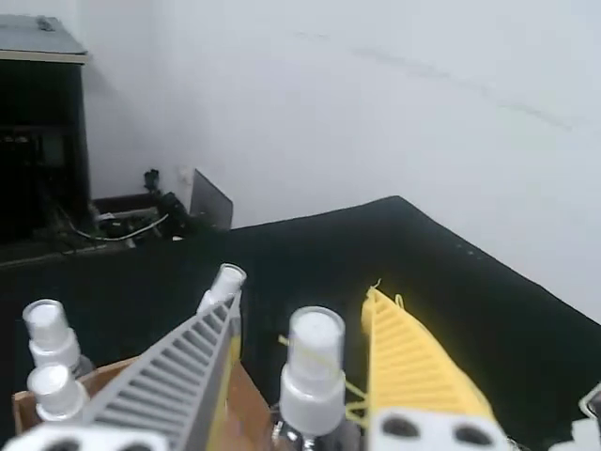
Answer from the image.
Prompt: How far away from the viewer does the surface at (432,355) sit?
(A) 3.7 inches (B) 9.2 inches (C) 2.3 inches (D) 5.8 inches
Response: A

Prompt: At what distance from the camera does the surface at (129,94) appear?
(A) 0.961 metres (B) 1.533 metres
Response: B

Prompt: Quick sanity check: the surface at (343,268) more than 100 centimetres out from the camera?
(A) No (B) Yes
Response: A

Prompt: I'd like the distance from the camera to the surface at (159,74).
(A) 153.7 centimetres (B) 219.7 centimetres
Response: A

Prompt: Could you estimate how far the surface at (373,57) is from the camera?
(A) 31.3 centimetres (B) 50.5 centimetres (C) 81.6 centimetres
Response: C

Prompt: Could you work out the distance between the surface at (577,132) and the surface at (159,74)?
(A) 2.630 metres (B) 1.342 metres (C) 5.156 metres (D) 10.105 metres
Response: B

